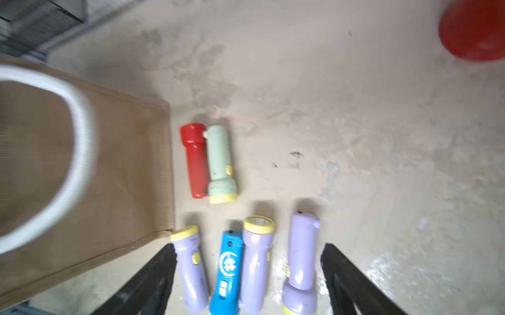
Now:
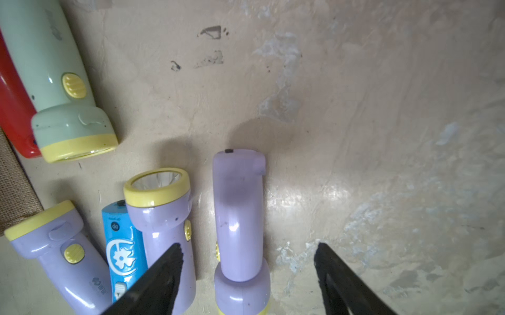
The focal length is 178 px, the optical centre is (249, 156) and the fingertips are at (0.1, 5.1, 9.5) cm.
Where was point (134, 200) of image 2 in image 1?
[252, 229]
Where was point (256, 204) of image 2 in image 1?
[314, 244]
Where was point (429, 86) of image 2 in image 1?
[408, 196]
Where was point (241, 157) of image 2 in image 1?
[307, 216]
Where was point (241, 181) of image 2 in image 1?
[308, 229]
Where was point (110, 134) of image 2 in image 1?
[236, 193]
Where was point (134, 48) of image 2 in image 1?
[255, 154]
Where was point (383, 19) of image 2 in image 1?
[380, 162]
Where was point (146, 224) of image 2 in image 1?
[251, 244]
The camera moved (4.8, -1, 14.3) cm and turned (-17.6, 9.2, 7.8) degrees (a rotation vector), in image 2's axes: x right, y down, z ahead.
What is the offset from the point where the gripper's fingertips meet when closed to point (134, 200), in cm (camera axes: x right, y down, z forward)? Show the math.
Match in image 1: (252, 229)
Lens distortion: small
Without the rotation = (252, 229) rotated by (17.6, -9.2, -7.8) degrees = (230, 172)
Disparity in x = 230 − 134 = 96 px
Pixels from centre = 230 − 249 = -19 px
Depth = (focal length × move right − pixels from centre × move ahead) ÷ disparity = (178 × 4.8 − (-19) × 14.3) ÷ 96 = (854.4 − (-271.7)) ÷ 96 = 1126.1 ÷ 96 = 11.7 cm
Right of the camera = (x − centre x) × depth ÷ focal length = (134 − 249) × 11.7 ÷ 178 = -7.6 cm
Down from the camera = (y − centre y) × depth ÷ focal length = (200 − 156) × 11.7 ÷ 178 = 2.9 cm
From the fingertips = (right, down, depth) − fingertips = (-7.6, 2.9, 11.7) − (0.1, 5.1, 9.5) = (-7.7, -2.2, 2.2) cm
Between the fingers? no
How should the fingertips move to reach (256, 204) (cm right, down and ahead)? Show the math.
Match in image 1: (314, 244)
Lens distortion: small, but non-square pixels can throw off triangulation
Depth by eye ≈ 12.2 cm
Right of the camera ≈ 0.5 cm
Down from the camera ≈ 3.1 cm
From the fingertips = (right, down, depth) − fingertips = (0.5, 3.1, 12.2) − (0.1, 5.1, 9.5) = (0.4, -2.0, 2.7) cm
Between the fingers? no
